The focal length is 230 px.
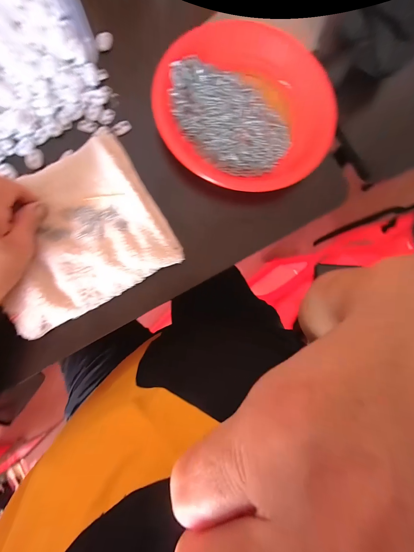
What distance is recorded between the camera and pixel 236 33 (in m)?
0.308

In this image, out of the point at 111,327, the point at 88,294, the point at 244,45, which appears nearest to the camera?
the point at 88,294

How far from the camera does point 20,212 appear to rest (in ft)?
0.758

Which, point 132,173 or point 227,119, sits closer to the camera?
point 132,173

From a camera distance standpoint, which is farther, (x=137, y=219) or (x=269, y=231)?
(x=269, y=231)

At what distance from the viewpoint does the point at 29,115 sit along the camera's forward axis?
277 millimetres

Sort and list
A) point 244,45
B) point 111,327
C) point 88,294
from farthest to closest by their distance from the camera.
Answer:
1. point 244,45
2. point 111,327
3. point 88,294

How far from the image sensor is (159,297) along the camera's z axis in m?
0.317

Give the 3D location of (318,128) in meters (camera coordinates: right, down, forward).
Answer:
(0.150, -0.199, 0.313)

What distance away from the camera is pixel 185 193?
0.315 metres

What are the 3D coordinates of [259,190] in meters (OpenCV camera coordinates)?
(0.067, -0.110, 0.298)

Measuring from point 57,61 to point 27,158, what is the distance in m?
0.123

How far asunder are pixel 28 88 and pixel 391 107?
561mm

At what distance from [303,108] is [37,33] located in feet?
1.127

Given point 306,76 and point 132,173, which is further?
point 306,76

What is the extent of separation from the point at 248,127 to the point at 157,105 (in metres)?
0.119

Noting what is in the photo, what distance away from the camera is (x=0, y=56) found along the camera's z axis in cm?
26.8

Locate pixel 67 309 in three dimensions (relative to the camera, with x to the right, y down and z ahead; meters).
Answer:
(-0.148, 0.036, 0.247)

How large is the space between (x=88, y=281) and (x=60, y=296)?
0.107 ft

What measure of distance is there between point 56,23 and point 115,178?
19.9 centimetres

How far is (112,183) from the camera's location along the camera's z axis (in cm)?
27.0

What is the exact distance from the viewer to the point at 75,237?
0.261 m

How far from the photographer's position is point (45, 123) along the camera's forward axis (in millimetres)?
284
